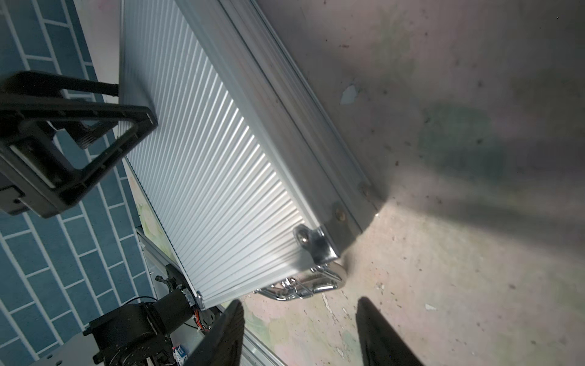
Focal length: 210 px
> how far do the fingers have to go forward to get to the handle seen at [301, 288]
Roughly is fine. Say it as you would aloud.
Seven centimetres.
